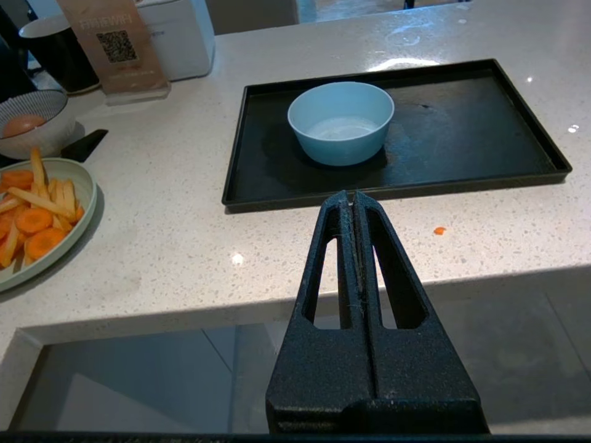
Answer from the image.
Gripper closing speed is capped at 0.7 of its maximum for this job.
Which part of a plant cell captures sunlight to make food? The chloroplast
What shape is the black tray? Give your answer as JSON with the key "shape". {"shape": "rectangular"}
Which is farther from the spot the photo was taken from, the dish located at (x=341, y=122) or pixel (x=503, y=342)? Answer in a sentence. Pixel (x=503, y=342) is more distant.
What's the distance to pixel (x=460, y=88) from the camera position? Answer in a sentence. Pixel (x=460, y=88) sits about 20.6 inches away.
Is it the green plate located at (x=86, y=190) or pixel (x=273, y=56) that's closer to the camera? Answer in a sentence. The green plate located at (x=86, y=190) is closer to the camera.
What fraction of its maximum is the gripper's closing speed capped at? 0.7 of maximum
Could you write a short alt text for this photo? A black gripper points toward a light blue bowl on a dark tray, with a plate of food to the left on a speckled white counter.
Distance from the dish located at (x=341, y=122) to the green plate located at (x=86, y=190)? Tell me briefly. Around 12.3 inches.
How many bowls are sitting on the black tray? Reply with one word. One
